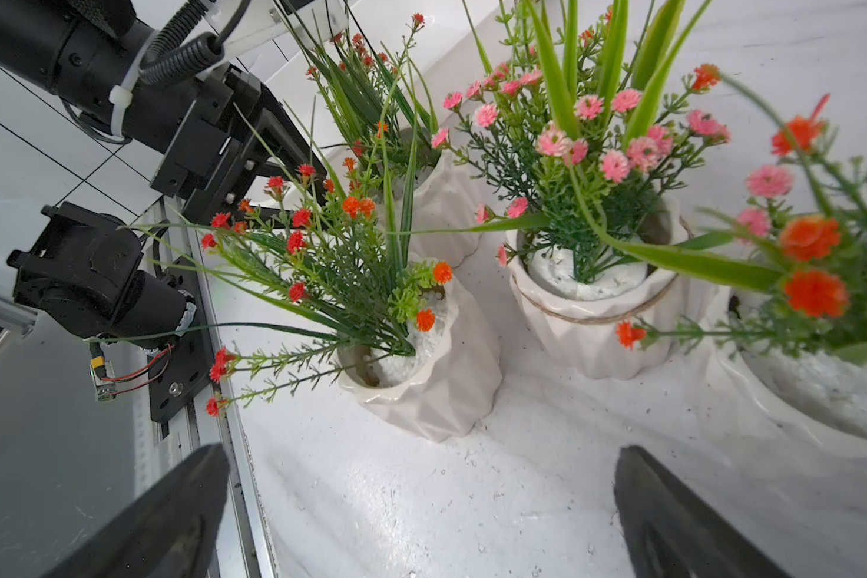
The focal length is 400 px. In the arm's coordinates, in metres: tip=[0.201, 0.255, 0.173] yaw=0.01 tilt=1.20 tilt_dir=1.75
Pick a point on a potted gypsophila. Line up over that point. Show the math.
Potted gypsophila: at (574, 110)
Going straight down, the gripper lands at: (539, 540)
Offset right in the image ~ 0.061 m
Offset up in the image ~ 0.112 m
Image right, in the arm's axes = (cos(yaw), sin(yaw)) = (cos(0.01), sin(0.01)) = (1.000, 0.010)
Image up, in the arm's axes = (-sin(yaw), cos(yaw)) = (-0.010, 1.000)
Move = offset right * image right + offset up * image up = 0.061 * (1.000, 0.010) + 0.112 * (-0.010, 1.000) = (0.060, 0.113) m
Target = tip + move = (0.201, 0.255) + (0.060, 0.113) = (0.261, 0.368) m
Length of the move = sqrt(0.060**2 + 0.113**2) = 0.128 m
Lined up before the move (within 0.02 m)? 0.128 >= 0.02, so no
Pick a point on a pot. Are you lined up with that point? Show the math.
Pot: at (574, 326)
Going straight down, the gripper lands at: (539, 540)
Offset right in the image ~ 0.043 m
Offset up in the image ~ 0.074 m
Image right, in the arm's axes = (cos(yaw), sin(yaw)) = (cos(0.01), sin(0.01)) = (1.000, 0.010)
Image up, in the arm's axes = (-sin(yaw), cos(yaw)) = (-0.010, 1.000)
Move = offset right * image right + offset up * image up = 0.043 * (1.000, 0.010) + 0.074 * (-0.010, 1.000) = (0.042, 0.074) m
Target = tip + move = (0.201, 0.255) + (0.042, 0.074) = (0.243, 0.329) m
Length of the move = sqrt(0.042**2 + 0.074**2) = 0.085 m
Lined up (within 0.02 m)? 0.085 >= 0.02, so no
